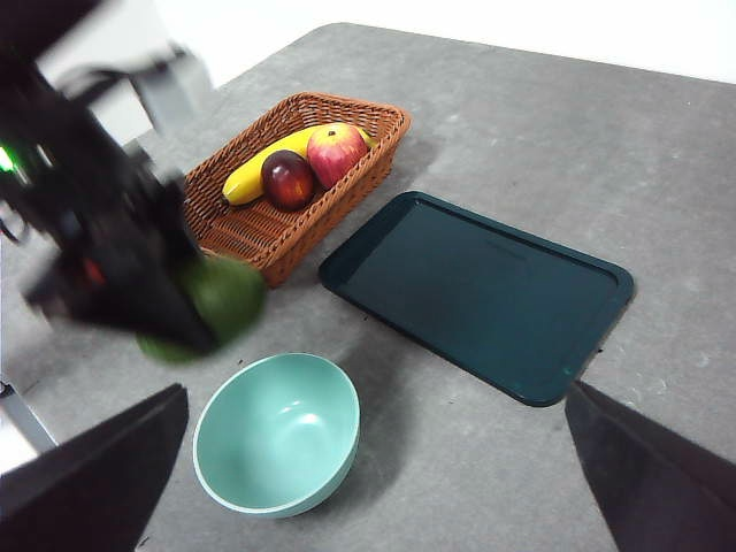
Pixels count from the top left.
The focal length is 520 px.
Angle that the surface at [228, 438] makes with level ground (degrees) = 65
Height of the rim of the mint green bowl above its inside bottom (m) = 0.051
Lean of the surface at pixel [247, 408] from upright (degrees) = 24
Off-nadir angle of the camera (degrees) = 44
